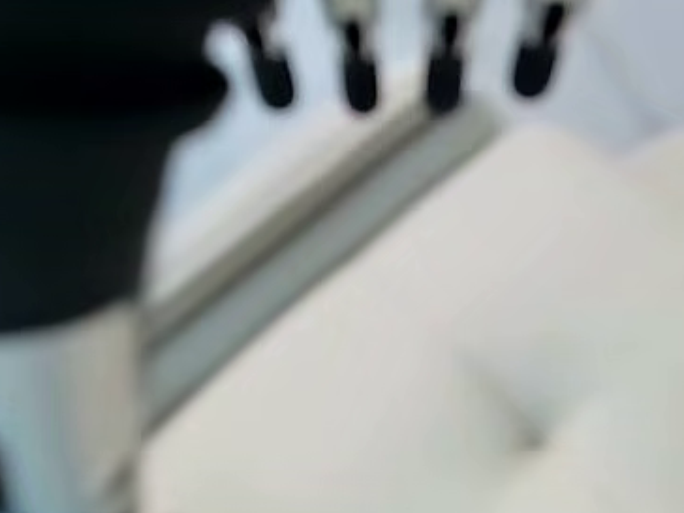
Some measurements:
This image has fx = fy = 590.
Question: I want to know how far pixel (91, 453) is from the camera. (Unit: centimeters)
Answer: 12.4

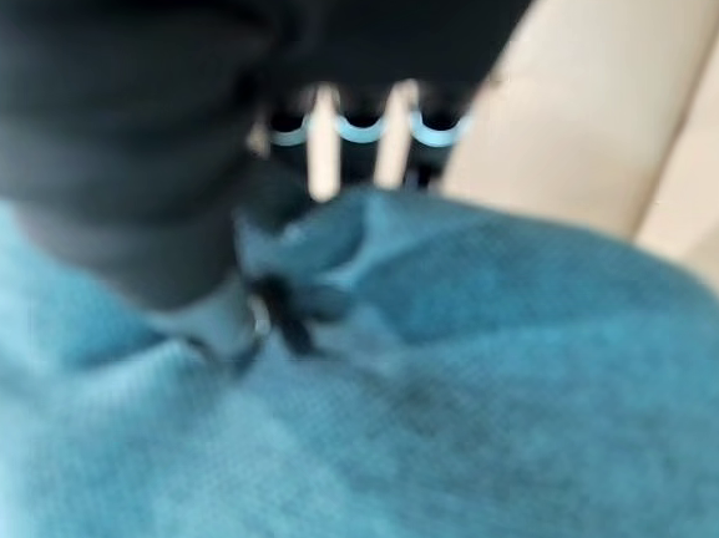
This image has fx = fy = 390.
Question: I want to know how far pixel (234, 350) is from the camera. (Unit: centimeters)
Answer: 9.3

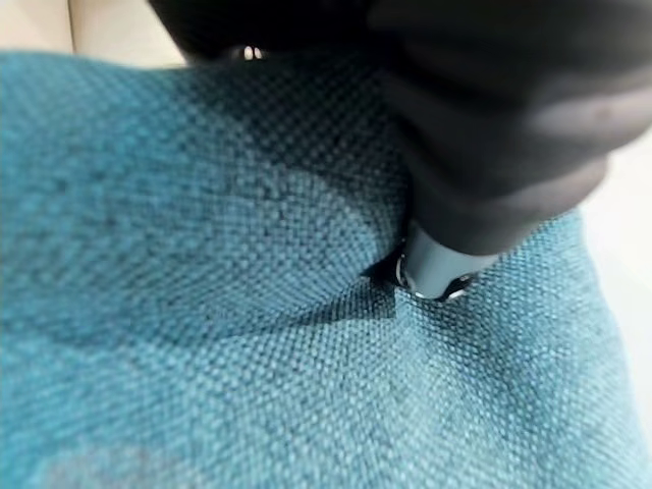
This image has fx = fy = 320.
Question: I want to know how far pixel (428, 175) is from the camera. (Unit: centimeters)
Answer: 6.5

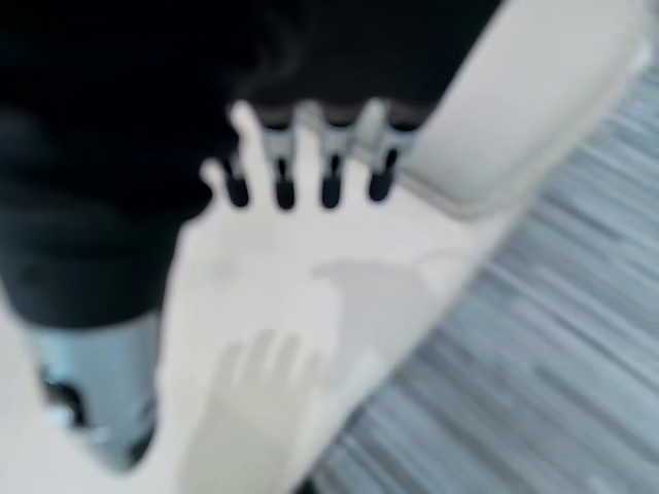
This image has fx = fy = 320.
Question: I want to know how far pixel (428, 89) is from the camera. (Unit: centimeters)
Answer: 7.0

